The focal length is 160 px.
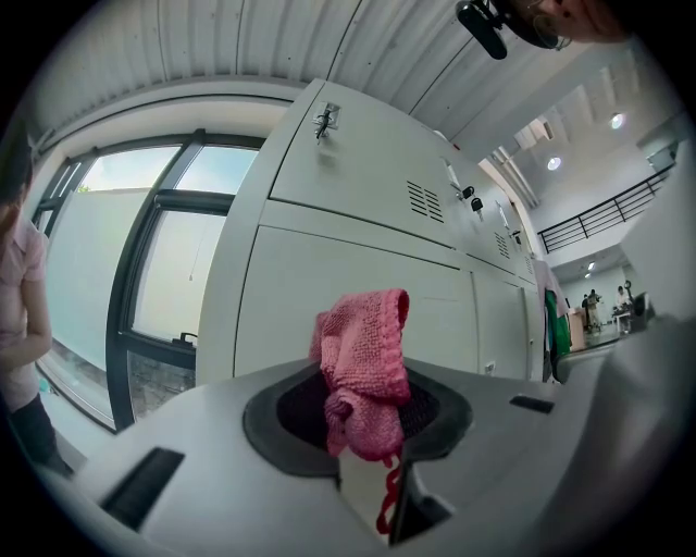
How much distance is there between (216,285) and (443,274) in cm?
24.3

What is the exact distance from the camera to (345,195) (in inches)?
6.79

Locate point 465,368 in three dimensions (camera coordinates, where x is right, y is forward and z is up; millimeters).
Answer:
(156, 175, -123)

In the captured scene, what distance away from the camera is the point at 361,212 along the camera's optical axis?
6.86 inches

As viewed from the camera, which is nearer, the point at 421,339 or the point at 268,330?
the point at 268,330

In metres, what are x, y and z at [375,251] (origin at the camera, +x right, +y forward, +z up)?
(0.027, 0.166, 0.025)

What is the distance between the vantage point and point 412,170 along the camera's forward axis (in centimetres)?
24.4

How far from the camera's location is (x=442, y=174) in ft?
0.944

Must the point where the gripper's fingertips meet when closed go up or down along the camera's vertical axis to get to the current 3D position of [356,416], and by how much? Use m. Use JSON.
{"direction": "down", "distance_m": 0.017}

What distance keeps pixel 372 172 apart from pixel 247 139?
1474 mm

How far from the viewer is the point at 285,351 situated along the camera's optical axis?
0.370 feet

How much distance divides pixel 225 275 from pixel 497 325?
0.391 m

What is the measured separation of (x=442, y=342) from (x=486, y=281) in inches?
6.71

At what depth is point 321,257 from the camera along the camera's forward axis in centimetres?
14.3

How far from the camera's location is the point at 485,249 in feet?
0.898

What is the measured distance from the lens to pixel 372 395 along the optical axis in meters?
0.069

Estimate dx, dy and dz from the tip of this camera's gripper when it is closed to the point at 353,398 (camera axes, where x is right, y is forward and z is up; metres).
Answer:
(-0.006, -0.038, -0.009)

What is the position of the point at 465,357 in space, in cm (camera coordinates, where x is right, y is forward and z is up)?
(15.6, 17.9, -10.9)

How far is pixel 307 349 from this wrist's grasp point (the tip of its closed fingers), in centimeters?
4.2

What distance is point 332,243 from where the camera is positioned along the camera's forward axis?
151mm

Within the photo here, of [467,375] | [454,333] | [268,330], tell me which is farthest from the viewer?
[454,333]

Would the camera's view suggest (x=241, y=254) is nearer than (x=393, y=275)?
Yes

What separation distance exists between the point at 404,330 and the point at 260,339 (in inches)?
5.08

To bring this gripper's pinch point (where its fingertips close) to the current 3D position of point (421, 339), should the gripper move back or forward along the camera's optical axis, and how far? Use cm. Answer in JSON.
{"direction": "forward", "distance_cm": 5.0}

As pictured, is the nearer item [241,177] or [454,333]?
[454,333]

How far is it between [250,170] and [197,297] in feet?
2.716

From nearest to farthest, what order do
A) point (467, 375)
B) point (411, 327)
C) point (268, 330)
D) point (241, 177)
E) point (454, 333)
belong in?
point (467, 375)
point (268, 330)
point (411, 327)
point (454, 333)
point (241, 177)
